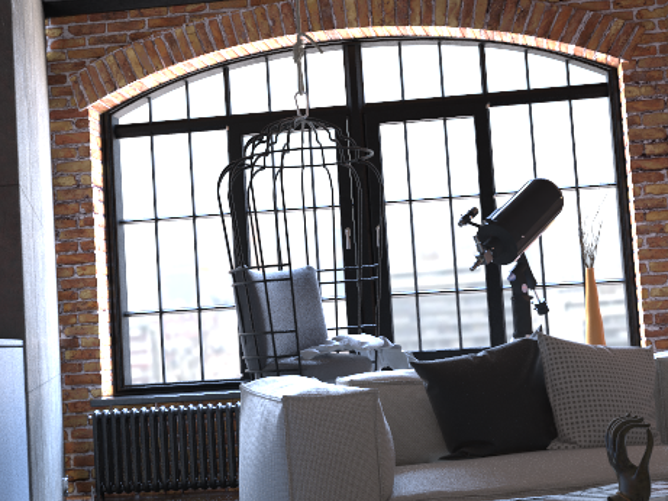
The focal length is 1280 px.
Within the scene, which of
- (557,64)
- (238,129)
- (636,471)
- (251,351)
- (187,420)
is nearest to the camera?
(636,471)

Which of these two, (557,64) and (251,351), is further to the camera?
(557,64)

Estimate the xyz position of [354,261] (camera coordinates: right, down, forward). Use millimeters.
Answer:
(112, 59, 7097)

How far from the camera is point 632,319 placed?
22.4 feet

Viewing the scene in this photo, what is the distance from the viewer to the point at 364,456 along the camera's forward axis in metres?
3.37

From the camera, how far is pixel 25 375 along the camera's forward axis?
4.11 m

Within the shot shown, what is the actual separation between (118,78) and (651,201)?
2.93 metres

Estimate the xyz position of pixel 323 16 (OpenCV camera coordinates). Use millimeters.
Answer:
(-55, -1262, 6897)

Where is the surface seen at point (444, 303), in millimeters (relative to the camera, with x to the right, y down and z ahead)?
(3813, 1826, 44550)

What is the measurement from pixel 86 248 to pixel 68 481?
126 centimetres

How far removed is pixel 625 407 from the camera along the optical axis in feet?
13.1

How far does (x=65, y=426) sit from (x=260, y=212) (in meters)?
1.58

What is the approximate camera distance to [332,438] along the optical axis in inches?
132

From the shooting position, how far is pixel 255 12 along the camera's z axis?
694 cm

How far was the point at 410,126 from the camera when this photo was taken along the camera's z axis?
45.0 metres

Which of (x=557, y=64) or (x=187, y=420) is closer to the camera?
(x=187, y=420)

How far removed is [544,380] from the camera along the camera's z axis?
13.4ft

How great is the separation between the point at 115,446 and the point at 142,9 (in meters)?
2.38

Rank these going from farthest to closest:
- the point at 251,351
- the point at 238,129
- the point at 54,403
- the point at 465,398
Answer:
the point at 238,129, the point at 54,403, the point at 251,351, the point at 465,398

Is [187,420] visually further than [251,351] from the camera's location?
Yes

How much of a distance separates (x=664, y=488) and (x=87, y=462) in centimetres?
480

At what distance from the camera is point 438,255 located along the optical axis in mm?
44634

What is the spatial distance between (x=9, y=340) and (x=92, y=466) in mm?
3560
